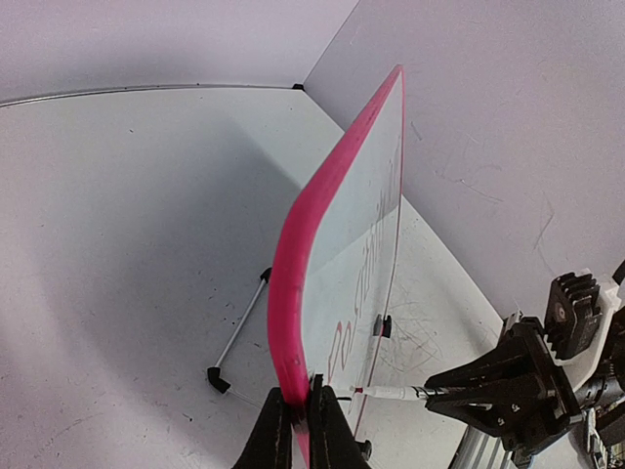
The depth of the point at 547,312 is 17.2 cm.
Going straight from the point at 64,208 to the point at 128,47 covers 29.8 cm.
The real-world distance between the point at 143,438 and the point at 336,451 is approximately 22.9 cm.
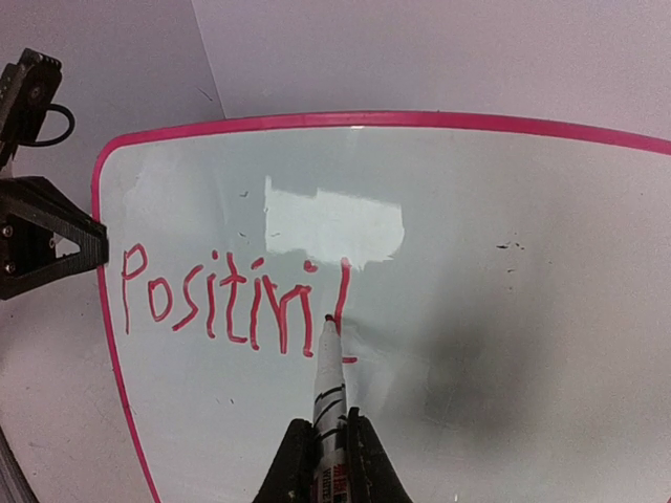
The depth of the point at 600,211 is 10.5 cm.
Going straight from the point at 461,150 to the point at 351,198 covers 4.3 cm.
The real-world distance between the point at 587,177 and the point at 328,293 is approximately 10.8 cm.
